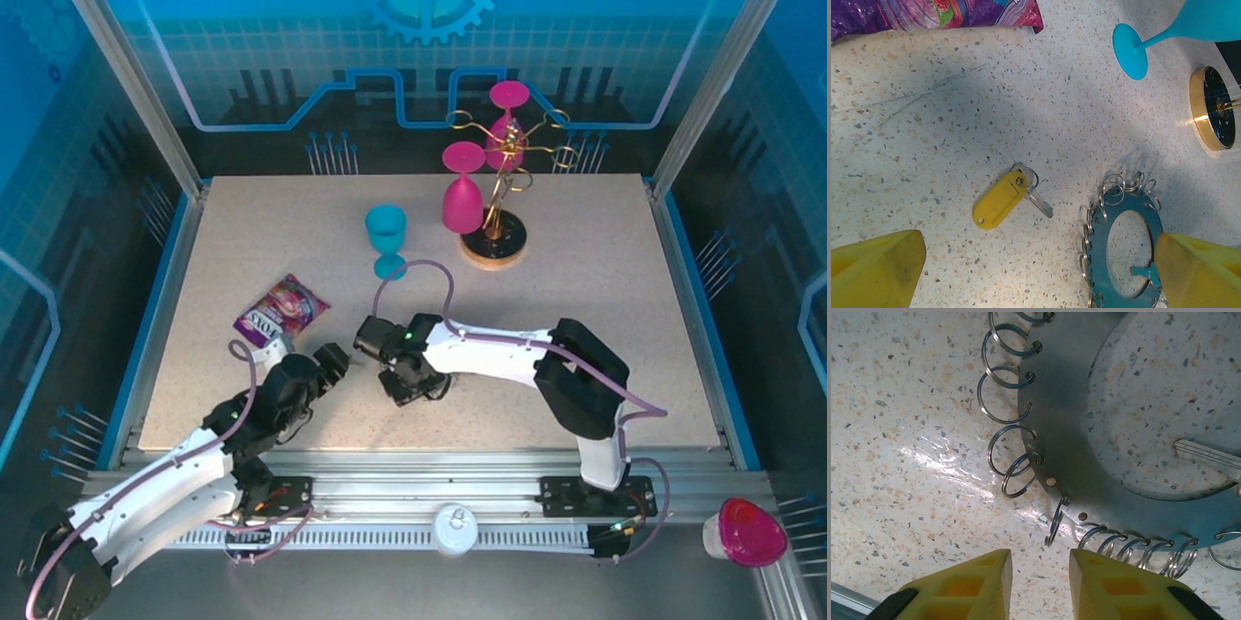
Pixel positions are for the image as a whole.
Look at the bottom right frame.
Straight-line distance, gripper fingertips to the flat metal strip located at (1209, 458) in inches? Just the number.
3.3
